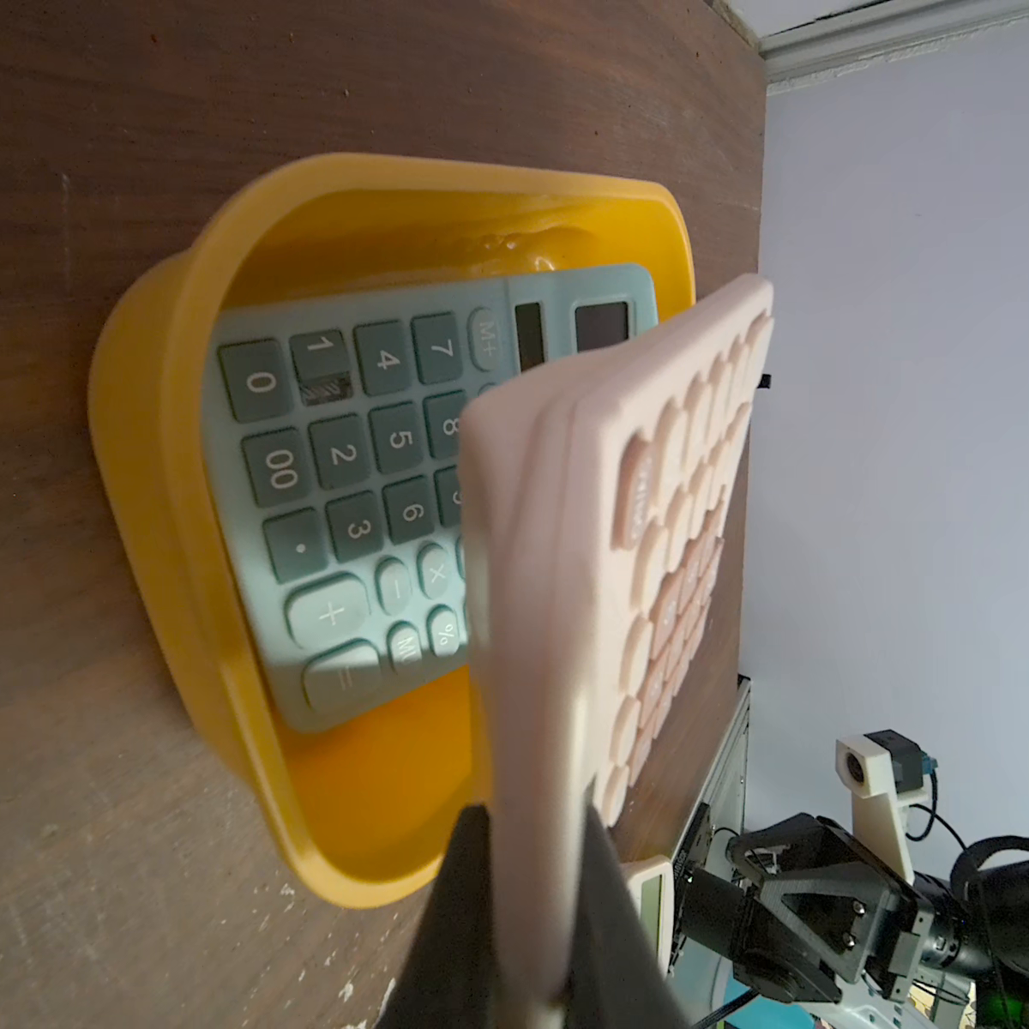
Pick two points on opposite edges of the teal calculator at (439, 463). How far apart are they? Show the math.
Real size ≈ 11.6 cm
Edge pixels: (419, 286), (462, 665)
Apparent size = √((462 − 419)² + (665 − 286)²) = 381 px
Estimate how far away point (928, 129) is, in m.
0.545
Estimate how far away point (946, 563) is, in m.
0.647
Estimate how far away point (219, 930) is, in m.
0.180
